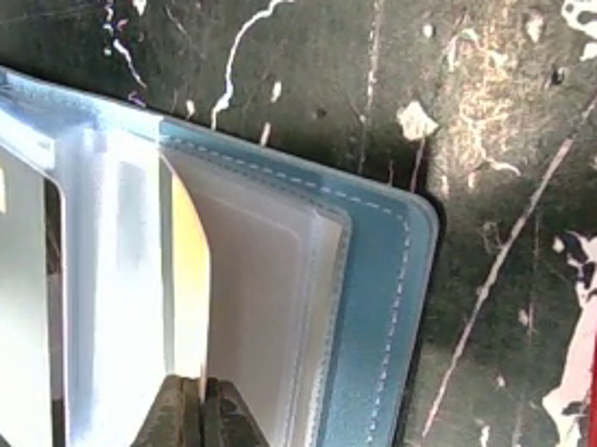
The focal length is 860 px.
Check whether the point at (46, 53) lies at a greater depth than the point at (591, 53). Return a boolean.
true
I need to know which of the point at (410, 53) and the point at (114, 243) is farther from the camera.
the point at (114, 243)
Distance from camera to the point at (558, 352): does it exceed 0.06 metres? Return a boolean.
true
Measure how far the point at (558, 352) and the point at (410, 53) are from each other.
0.052 metres
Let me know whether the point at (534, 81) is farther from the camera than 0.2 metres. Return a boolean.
false
